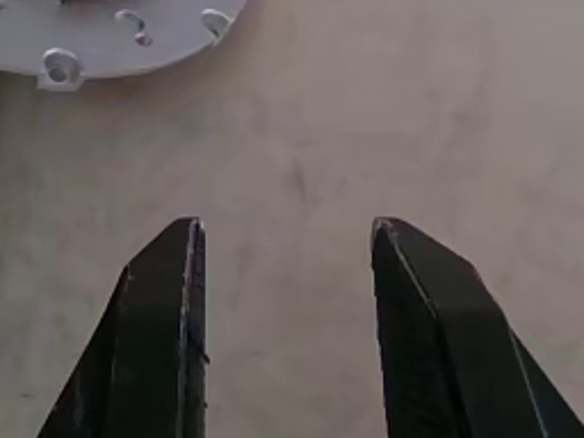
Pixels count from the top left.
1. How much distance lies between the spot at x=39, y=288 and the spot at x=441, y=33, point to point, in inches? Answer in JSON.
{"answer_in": 3.9}
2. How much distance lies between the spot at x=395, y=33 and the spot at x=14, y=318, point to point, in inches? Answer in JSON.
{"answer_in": 3.8}
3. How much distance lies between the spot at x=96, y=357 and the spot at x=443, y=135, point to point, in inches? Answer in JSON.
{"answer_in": 4.7}
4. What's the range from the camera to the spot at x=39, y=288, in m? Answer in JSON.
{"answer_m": 0.154}
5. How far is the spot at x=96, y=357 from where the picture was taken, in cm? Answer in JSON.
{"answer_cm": 7.7}
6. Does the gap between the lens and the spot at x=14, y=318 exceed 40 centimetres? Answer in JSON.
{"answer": false}
